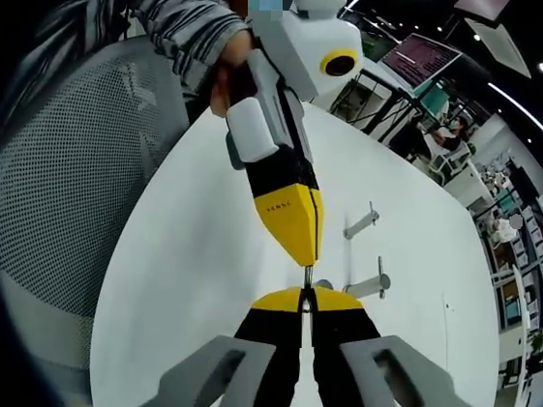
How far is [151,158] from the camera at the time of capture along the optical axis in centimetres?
24.7

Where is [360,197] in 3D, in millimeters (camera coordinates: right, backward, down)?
(165, -355, -10)

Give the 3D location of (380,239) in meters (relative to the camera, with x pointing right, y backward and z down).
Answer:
(0.188, -0.315, 0.064)

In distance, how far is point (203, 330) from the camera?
163mm

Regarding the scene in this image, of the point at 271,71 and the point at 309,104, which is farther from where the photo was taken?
the point at 309,104

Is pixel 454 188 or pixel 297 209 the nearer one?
pixel 297 209

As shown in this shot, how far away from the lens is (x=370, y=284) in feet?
0.653

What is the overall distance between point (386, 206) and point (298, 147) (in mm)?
322

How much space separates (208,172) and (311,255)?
0.203m

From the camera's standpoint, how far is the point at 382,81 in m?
0.432

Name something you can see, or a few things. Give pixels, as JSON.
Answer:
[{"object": "mesh chair", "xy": [81, 194]}, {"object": "thin cotter pin", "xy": [308, 276]}]

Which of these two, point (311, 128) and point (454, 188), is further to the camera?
point (454, 188)

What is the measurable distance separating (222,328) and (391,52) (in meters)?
0.984

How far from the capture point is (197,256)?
0.665 ft

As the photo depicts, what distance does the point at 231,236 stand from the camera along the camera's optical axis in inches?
9.06

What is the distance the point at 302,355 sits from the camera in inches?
6.89

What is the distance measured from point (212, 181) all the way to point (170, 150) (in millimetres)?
97

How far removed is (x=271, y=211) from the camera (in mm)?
103
